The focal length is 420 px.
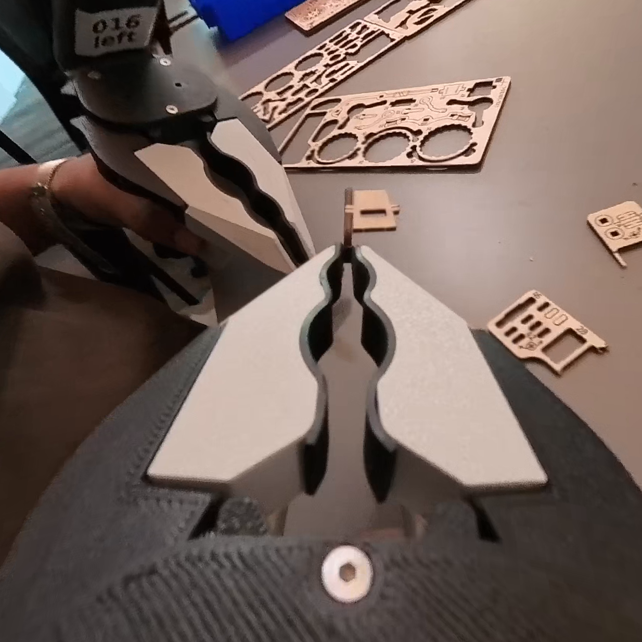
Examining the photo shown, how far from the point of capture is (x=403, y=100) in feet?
0.986

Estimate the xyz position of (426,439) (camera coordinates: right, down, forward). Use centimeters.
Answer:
(1.8, 1.9, 7.1)

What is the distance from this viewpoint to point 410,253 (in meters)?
0.224

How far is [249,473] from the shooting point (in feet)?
0.224

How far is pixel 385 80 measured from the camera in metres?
0.330

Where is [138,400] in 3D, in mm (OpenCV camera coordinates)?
(-33, 14, 81)

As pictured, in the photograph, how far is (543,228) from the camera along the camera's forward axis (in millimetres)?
197

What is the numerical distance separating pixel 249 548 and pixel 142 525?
0.058 ft

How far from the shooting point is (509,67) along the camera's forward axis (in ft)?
0.896

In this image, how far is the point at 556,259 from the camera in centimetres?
18.6

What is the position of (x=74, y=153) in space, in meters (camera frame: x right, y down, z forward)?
(-1.436, -1.009, 2.497)

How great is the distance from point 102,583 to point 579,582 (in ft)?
0.190

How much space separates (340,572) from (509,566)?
0.81 inches

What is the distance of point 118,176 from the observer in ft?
0.655

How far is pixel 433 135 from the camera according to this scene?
10.54 inches
